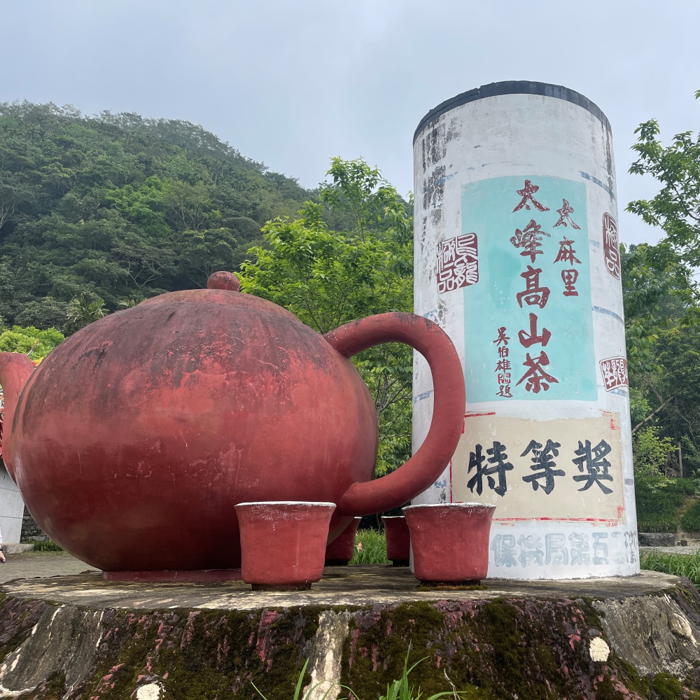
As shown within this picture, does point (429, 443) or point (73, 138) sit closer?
point (429, 443)

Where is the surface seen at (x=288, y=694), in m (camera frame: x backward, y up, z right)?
(-2.21, -1.16, -0.21)

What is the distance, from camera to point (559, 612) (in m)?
2.64

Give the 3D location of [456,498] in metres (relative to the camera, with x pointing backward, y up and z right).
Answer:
(-4.21, -0.95, 0.68)

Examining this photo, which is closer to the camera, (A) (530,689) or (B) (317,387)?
(A) (530,689)

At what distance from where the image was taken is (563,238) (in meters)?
4.39

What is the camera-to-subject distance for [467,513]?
10.8 ft

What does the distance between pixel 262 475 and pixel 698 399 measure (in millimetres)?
26544

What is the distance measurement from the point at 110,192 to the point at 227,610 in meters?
41.4

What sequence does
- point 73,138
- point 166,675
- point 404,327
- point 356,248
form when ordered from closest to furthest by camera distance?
point 166,675 → point 404,327 → point 356,248 → point 73,138

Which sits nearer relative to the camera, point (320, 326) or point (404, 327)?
point (404, 327)

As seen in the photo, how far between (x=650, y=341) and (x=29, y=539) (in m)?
15.2

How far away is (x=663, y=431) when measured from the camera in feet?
89.1

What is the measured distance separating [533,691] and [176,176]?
46.2 metres

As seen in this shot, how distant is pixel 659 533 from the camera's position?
839 inches

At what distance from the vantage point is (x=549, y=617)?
2609mm

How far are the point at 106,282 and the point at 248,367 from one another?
3434 cm

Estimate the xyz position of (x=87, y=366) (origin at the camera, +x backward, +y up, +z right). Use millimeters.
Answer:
(-3600, -90, -1438)

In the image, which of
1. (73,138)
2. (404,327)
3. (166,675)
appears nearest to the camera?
(166,675)

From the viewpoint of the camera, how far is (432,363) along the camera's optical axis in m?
3.97

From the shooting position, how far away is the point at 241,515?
318cm

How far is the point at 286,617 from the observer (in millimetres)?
2402

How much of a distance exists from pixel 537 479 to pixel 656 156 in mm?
9051
